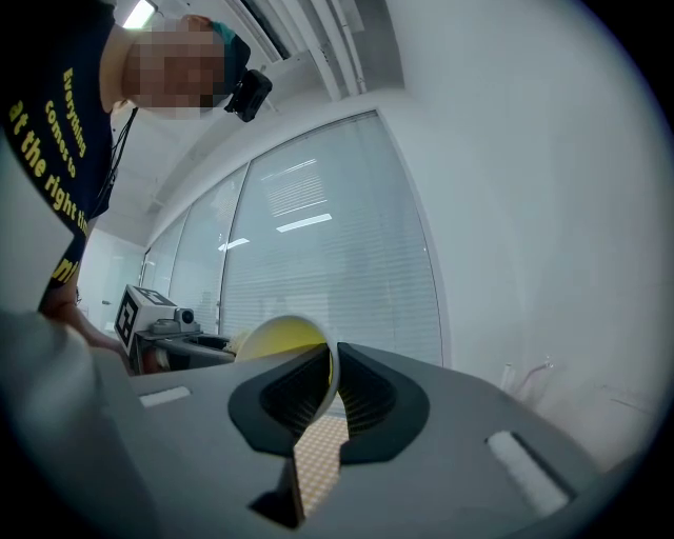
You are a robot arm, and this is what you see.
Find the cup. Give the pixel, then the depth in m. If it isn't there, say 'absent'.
276,336, 0.123 m
